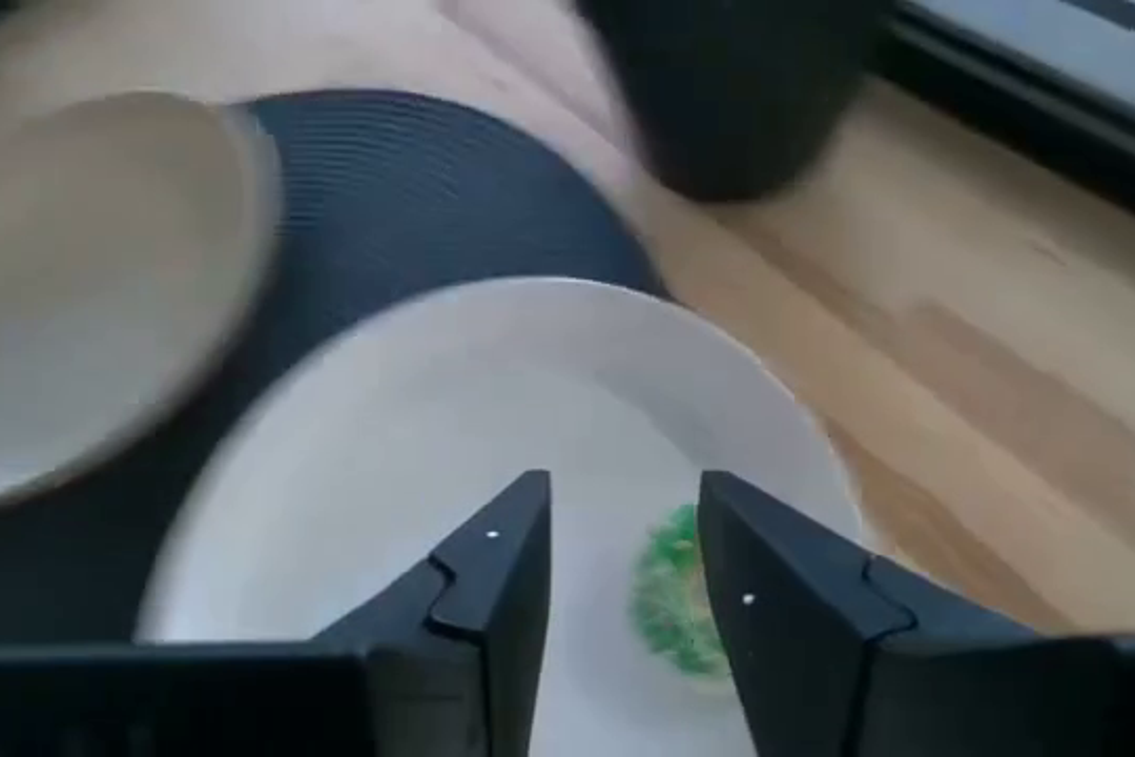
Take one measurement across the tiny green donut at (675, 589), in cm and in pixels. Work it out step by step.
True size ≈ 3.7 cm
Edges: (656, 528), (686, 674)
Size in pixels = √((686 − 656)² + (674 − 528)²) = 149 px
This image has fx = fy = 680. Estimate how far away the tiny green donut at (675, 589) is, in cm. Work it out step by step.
Distance = focal length × true size / size in pixels = 680 × 3.7 / 149 = 16.9 cm
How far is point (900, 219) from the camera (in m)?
0.241
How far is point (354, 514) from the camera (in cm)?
21.7
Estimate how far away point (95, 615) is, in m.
0.222
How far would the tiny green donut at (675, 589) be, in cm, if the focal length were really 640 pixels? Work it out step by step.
Distance = focal length × true size / size in pixels = 640 × 3.7 / 149 = 15.9 cm
